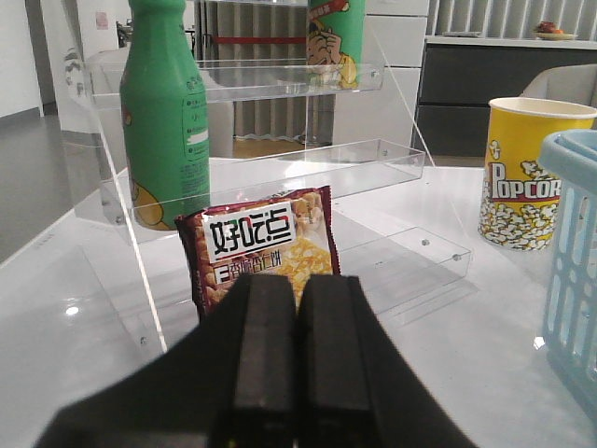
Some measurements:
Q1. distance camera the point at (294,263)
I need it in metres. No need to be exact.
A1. 0.39 m.

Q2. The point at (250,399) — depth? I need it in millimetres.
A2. 71 mm.

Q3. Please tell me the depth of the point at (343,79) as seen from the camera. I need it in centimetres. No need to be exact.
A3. 53 cm.

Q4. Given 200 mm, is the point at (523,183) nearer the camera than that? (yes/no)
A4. No.

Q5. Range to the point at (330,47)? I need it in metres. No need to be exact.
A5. 0.52 m.

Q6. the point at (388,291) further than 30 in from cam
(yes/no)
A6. No.

